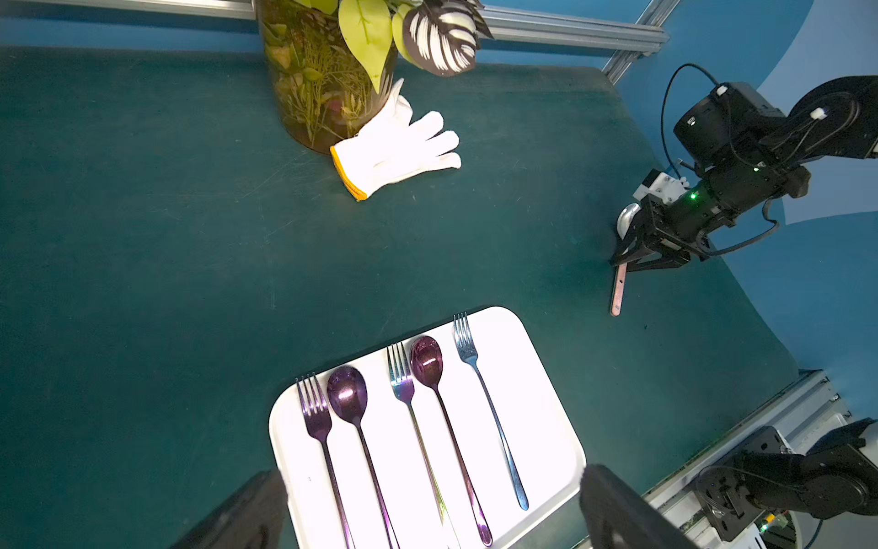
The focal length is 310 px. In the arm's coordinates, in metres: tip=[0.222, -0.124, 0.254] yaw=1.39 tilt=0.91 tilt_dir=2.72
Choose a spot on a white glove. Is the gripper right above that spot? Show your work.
White glove: pixel (391, 151)
Going straight down, the gripper lands at: (364, 446)
Error right in the picture ≈ 0.006 m
Error up in the picture ≈ 0.339 m
Picture right, in the arm's axes = (cos(yaw), sin(yaw)) = (cos(1.39), sin(1.39)) = (0.180, 0.984)
Picture up, in the arm's axes = (-sin(yaw), cos(yaw)) = (-0.984, 0.180)
Move = error right × picture right + error up × picture up = 0.006 × (0.180, 0.984) + 0.339 × (-0.984, 0.180) = (-0.332, 0.067) m
New position = tip + move = (0.222, -0.124) + (-0.332, 0.067) = (-0.110, -0.057) m
Length of the move = √((-0.332)² + 0.067²) = 0.339 m
Lined up (within 0.02 m)? 0.339 ≥ 0.02, so no
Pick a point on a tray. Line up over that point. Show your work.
Tray: pixel (544, 443)
Going straight down, the gripper lands at: (364, 446)
Error right in the picture ≈ 0.209 m
Error up in the picture ≈ 0.000 m
Picture right, in the arm's axes = (cos(yaw), sin(yaw)) = (cos(1.39), sin(1.39)) = (0.180, 0.984)
Picture up, in the arm's axes = (-sin(yaw), cos(yaw)) = (-0.984, 0.180)
Move = error right × picture right + error up × picture up = 0.209 × (0.180, 0.984) + 0.000 × (-0.984, 0.180) = (0.038, 0.206) m
New position = tip + move = (0.222, -0.124) + (0.038, 0.206) = (0.260, 0.082) m
Length of the move = √(0.038² + 0.206²) = 0.209 m
Lined up before moving (within 0.02 m)? 0.209 ≥ 0.02, so no
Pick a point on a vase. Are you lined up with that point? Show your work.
Vase: pixel (327, 96)
Going straight down, the gripper lands at: (364, 446)
Error right in the picture ≈ -0.074 m
Error up in the picture ≈ 0.334 m
Picture right, in the arm's axes = (cos(yaw), sin(yaw)) = (cos(1.39), sin(1.39)) = (0.180, 0.984)
Picture up, in the arm's axes = (-sin(yaw), cos(yaw)) = (-0.984, 0.180)
Move = error right × picture right + error up × picture up = -0.074 × (0.180, 0.984) + 0.334 × (-0.984, 0.180) = (-0.342, -0.013) m
New position = tip + move = (0.222, -0.124) + (-0.342, -0.013) = (-0.120, -0.137) m
Length of the move = √((-0.342)² + (-0.013)²) = 0.342 m
Lined up (within 0.02 m)? 0.342 ≥ 0.02, so no
